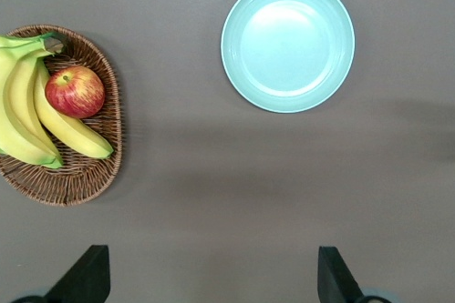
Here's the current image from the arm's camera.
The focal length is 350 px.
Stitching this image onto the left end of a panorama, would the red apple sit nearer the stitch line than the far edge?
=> no
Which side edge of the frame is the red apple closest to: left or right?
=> left
